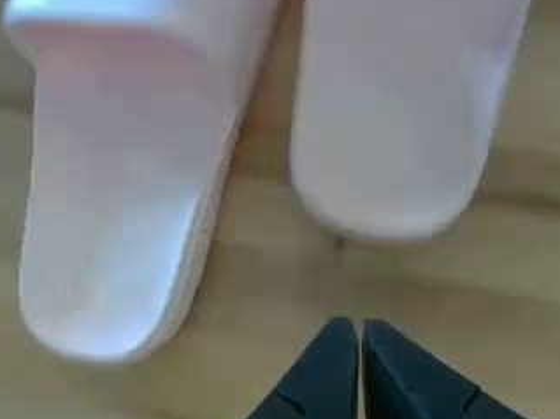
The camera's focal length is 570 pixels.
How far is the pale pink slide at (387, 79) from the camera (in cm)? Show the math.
True size: about 7.7 cm
Opposite edges: (303, 72), (502, 89)
Size in pixels = sqrt((502 - 303)^2 + (89 - 72)^2) = 200 px
Depth = focal length * true size / size in pixels = 570 * 7.7 / 200 = 21.9 cm
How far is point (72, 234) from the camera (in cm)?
25.3
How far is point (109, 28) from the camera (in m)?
0.217
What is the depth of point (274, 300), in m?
0.264
